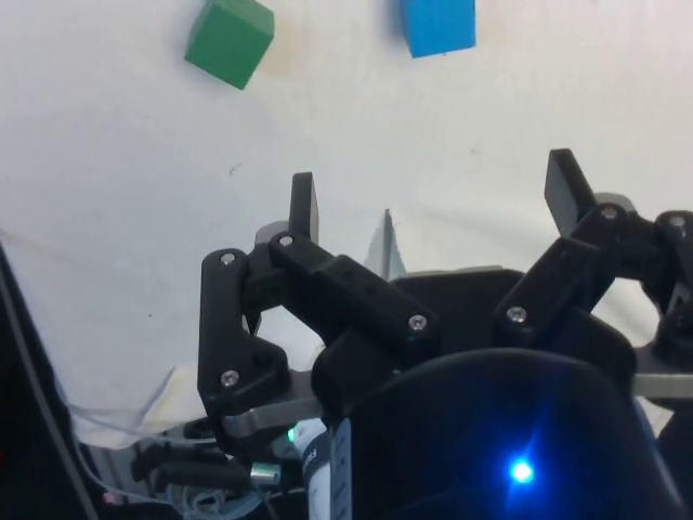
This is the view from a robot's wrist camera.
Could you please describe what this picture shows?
The picture shows a black two-fingered robotic gripper with a glowing blue light over a white surface, with a green block and a blue block at the top and some cables and equipment at the lower left.

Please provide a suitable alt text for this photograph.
A black robotic gripper with open fingers is positioned above a white surface with two coloured blocks near the top edge.

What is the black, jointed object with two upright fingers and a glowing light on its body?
It is a robotic gripper.

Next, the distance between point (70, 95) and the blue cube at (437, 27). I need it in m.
Straight line: 0.309 meters.

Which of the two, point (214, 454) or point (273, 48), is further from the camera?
Point (214, 454) is further.

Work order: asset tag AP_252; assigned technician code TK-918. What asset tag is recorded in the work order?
The recorded asset tag is AP_252.

